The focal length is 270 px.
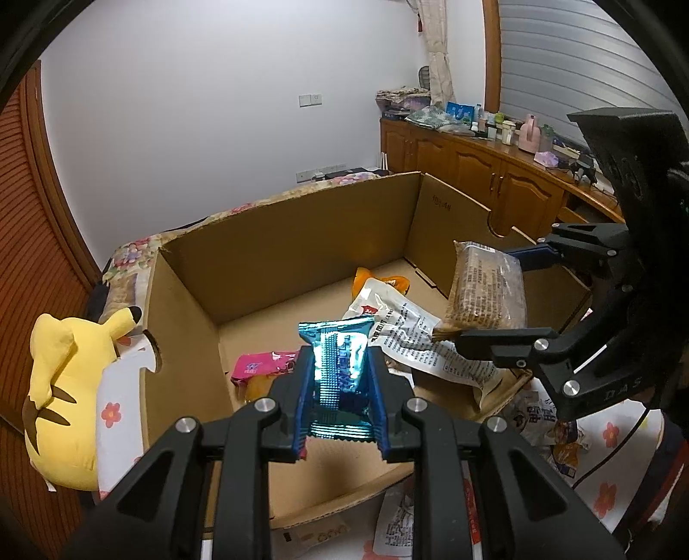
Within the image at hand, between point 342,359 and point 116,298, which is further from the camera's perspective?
point 116,298

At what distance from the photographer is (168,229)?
1.654 metres

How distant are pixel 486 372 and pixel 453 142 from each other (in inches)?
62.12

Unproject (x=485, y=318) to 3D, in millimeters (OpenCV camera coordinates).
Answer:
(75, 17, 124)

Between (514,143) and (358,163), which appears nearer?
(514,143)

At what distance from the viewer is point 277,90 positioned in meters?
1.420

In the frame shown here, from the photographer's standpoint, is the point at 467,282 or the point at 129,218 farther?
the point at 129,218

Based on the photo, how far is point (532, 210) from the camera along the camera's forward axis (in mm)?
1044

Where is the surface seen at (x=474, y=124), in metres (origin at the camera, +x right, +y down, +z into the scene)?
(0.860, -1.048, 1.330)

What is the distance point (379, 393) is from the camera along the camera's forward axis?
0.089 metres

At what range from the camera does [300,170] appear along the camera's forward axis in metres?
1.908

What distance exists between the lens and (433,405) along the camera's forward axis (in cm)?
7.8

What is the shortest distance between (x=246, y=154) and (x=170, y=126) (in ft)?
2.019

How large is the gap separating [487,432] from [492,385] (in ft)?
0.611

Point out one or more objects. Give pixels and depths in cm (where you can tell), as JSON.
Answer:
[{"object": "bar", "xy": [487, 289], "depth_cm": 13.9}, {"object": "orange packet", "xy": [362, 278], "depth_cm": 31.1}, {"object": "yellow plush", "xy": [65, 388]}, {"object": "box", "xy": [280, 241], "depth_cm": 26.6}, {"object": "pink packet", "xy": [263, 364], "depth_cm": 24.8}, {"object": "white pouch", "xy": [396, 323], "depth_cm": 25.1}]

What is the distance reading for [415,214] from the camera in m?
0.319

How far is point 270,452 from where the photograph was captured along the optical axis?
2.59 inches

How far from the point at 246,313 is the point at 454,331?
0.794 ft
